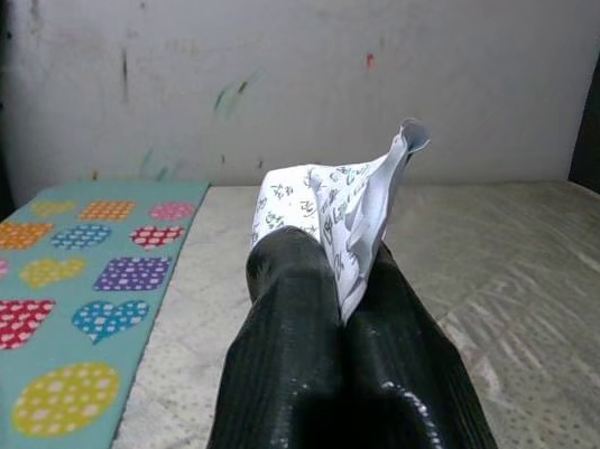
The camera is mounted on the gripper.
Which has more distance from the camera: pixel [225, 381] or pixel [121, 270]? Pixel [121, 270]
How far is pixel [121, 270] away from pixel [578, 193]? 1.362 meters
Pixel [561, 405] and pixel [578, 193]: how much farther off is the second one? 0.840 meters
